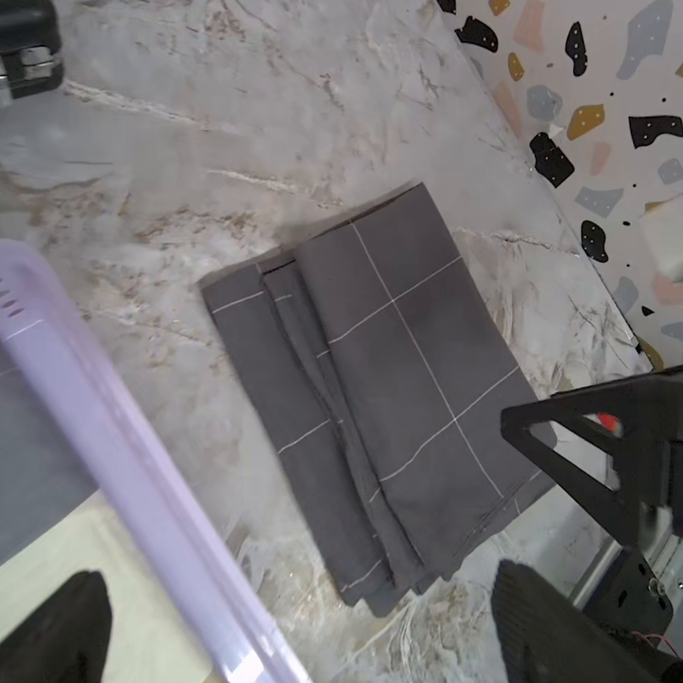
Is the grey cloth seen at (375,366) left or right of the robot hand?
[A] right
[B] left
[A]
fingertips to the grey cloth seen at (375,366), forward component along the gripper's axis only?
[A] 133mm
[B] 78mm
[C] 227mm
[C]
